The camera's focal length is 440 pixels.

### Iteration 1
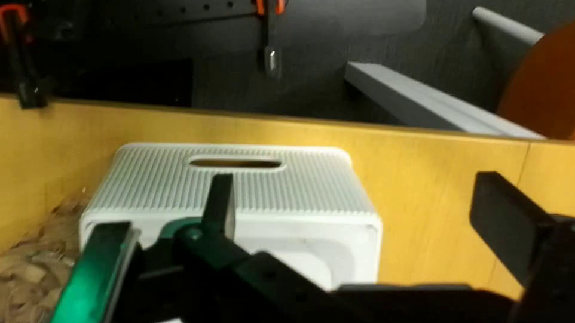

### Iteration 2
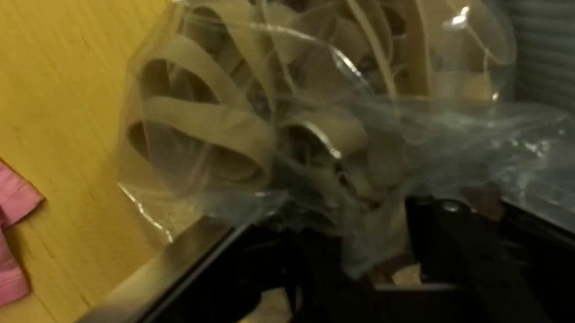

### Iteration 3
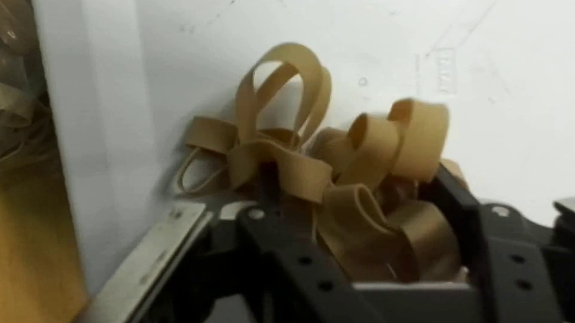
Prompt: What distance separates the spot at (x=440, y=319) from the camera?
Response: 8.6 centimetres or so.

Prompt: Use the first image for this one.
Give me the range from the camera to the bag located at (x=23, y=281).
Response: It's roughly 41.6 centimetres from the lens.

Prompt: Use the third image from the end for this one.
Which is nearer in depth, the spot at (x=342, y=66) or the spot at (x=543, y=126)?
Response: The spot at (x=543, y=126) is nearer the lens.

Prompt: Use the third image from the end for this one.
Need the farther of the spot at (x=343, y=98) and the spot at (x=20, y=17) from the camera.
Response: The spot at (x=343, y=98) is the more distant one.

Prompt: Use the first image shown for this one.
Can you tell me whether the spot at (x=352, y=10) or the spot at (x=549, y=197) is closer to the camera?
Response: The spot at (x=352, y=10), I think.

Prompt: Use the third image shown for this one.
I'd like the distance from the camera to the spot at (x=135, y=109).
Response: 18.6 centimetres or so.

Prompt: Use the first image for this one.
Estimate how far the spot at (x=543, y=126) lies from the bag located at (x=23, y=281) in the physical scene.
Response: Around 83.4 centimetres.

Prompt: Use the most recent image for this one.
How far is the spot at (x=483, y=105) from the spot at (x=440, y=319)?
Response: Roughly 13.6 centimetres in a straight line.

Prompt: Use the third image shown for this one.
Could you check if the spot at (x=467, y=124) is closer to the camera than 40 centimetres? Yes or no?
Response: Yes.

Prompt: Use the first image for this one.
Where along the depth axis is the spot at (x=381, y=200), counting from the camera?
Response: The spot at (x=381, y=200) sits about 56.3 centimetres away.

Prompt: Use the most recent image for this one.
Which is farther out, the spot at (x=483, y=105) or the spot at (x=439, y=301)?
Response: the spot at (x=483, y=105)

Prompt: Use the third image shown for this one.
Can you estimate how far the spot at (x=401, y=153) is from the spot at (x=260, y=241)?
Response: Somewhere around 5.7 centimetres.

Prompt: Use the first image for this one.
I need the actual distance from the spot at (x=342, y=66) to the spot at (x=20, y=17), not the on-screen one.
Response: Approximately 93.4 centimetres.

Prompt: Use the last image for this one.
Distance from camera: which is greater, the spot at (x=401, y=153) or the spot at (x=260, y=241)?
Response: The spot at (x=401, y=153) sits farther back.

